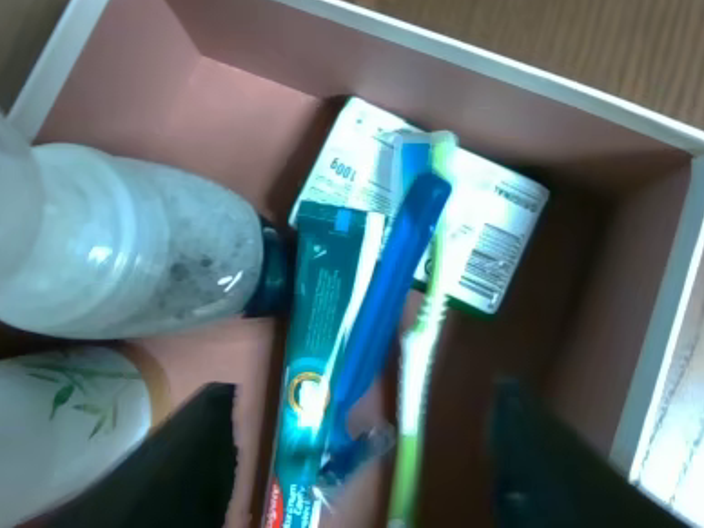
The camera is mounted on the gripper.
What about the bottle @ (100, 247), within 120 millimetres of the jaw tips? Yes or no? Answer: yes
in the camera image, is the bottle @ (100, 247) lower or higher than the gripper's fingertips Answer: higher
